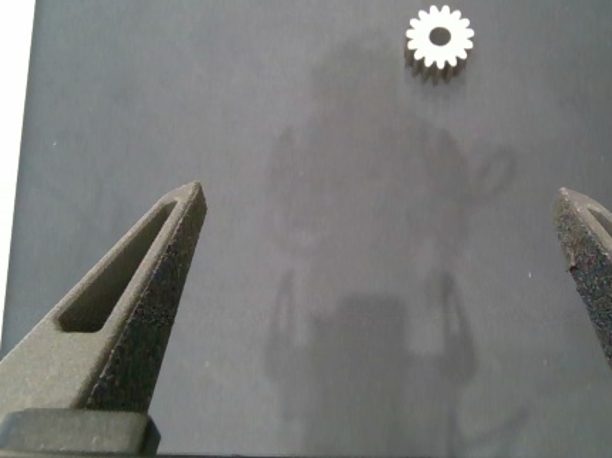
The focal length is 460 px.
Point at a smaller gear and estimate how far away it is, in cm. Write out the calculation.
Pixel: (440, 34)
Opposite edges: (435, 81), (441, 8)
Size in the image = sqrt((441 - 435)^2 + (81 - 8)^2) = 73 px
Physical size ≈ 4.7 cm
Depth = focal length * physical size / size in the image = 460 * 4.7 / 73 = 29.6 cm
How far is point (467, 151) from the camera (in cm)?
30.7
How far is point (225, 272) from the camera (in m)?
0.305
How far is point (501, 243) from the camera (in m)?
0.297
